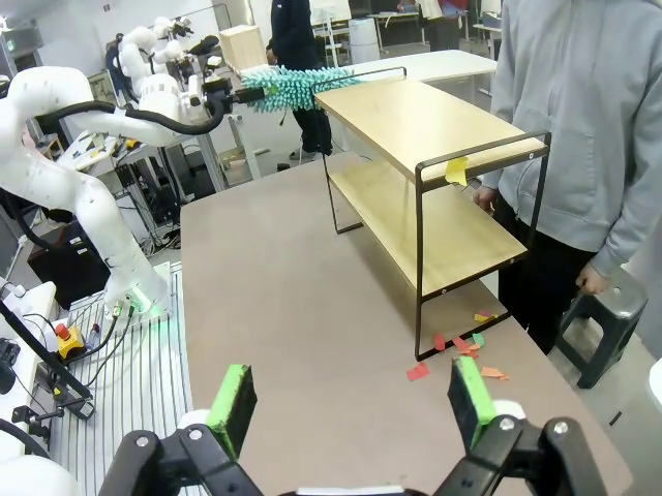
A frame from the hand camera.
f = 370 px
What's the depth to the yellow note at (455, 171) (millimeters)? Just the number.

388

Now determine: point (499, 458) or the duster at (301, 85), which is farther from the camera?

duster at (301, 85)

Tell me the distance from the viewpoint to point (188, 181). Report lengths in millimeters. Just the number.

2525

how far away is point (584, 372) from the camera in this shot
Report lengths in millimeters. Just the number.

1170

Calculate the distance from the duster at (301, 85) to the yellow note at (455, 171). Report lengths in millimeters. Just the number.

590

